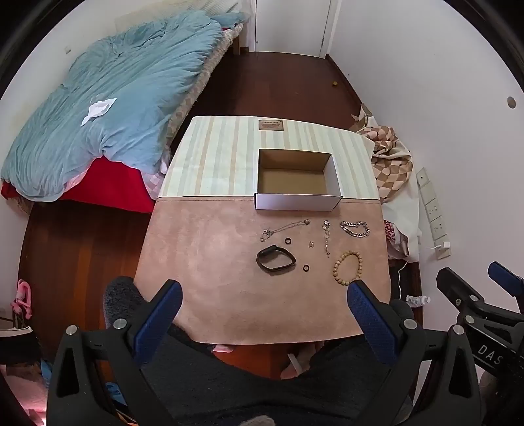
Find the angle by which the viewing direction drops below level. 64 deg
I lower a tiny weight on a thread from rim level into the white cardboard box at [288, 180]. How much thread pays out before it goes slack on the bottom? 67 millimetres
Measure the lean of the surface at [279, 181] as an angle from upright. 88 deg
